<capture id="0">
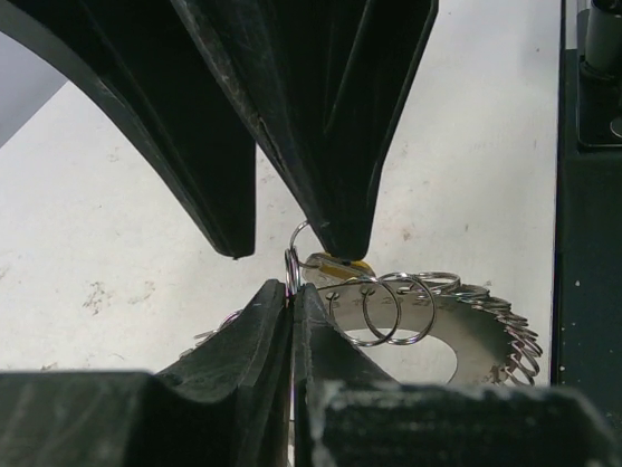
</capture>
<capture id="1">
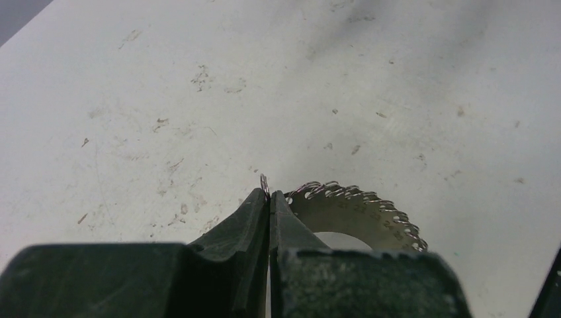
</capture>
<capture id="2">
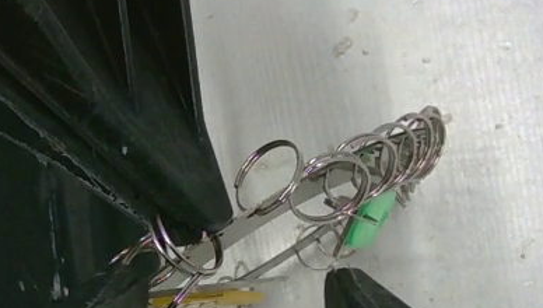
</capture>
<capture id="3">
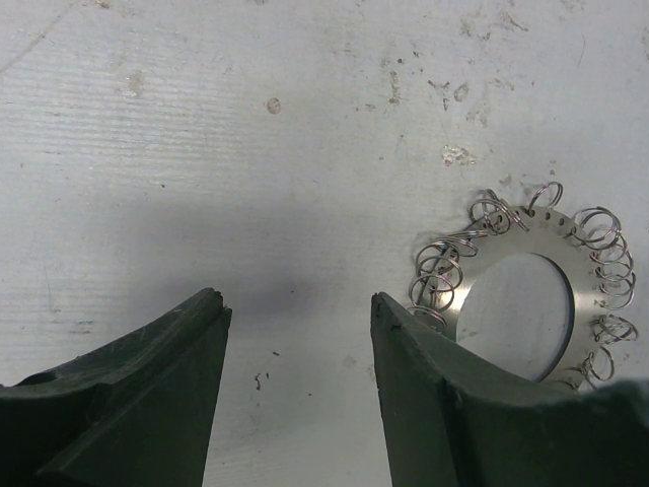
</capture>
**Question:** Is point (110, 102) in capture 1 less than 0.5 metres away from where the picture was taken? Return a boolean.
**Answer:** true

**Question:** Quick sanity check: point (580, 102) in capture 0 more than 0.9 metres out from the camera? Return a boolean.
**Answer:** false

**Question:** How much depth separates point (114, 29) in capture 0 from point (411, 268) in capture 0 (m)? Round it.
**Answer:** 0.20 metres

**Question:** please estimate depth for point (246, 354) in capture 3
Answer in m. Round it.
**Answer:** 0.21 metres

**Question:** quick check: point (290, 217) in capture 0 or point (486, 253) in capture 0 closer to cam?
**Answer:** point (486, 253) in capture 0

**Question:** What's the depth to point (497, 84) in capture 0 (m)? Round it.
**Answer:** 0.44 metres

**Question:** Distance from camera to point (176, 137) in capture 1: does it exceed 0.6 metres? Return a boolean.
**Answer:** false

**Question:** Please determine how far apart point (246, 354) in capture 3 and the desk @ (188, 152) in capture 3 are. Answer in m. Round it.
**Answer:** 0.10 metres

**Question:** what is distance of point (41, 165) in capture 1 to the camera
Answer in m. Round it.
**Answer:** 0.33 metres

